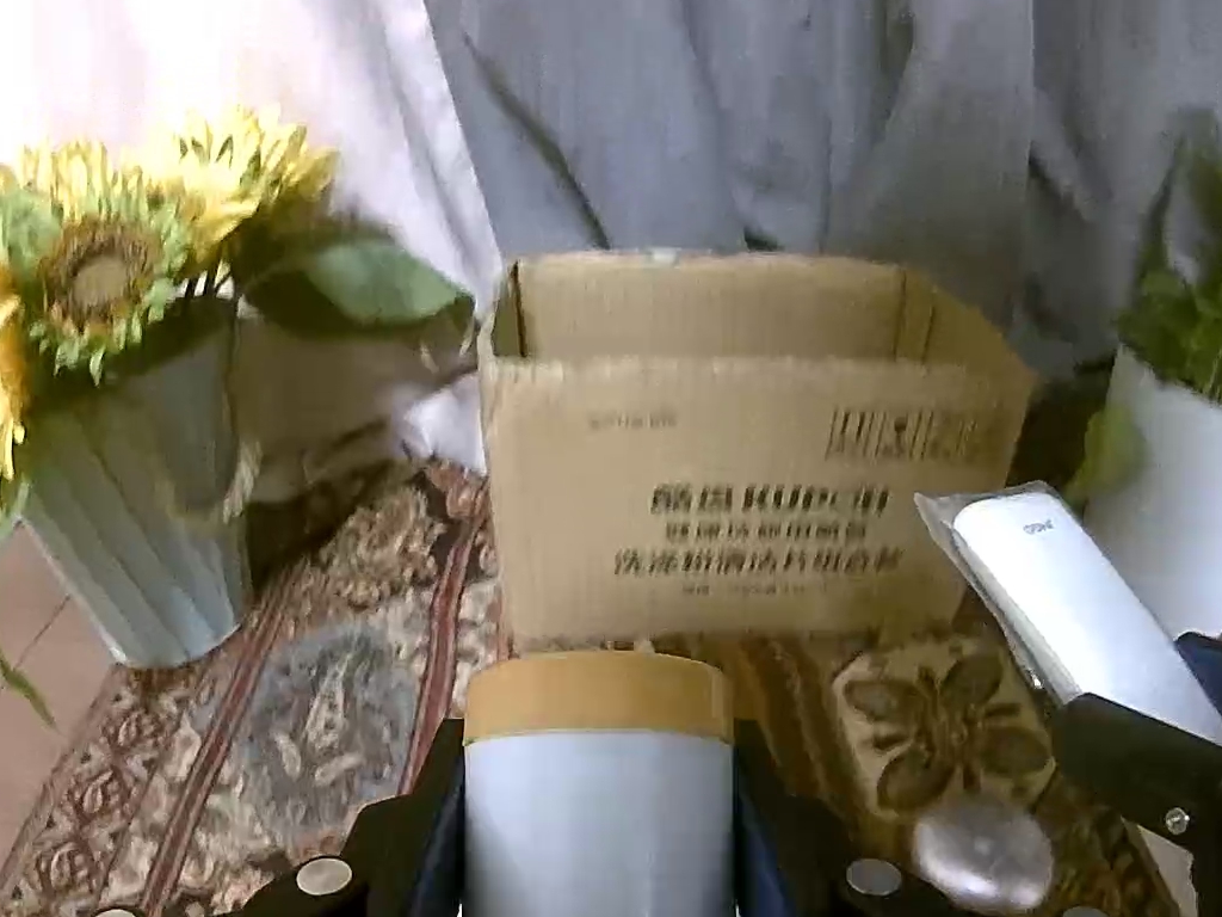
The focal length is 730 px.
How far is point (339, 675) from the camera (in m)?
0.33
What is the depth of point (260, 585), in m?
0.39
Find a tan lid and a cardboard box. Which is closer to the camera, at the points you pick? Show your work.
Tan lid: pixel (594, 689), depth ~ 8.7 cm
Cardboard box: pixel (714, 441), depth ~ 27.8 cm
Compare the depths: 8.7 < 27.8
Closer to the camera: tan lid
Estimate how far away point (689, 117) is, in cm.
31.2
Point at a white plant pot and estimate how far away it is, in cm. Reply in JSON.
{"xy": [1217, 490], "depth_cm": 25.3}
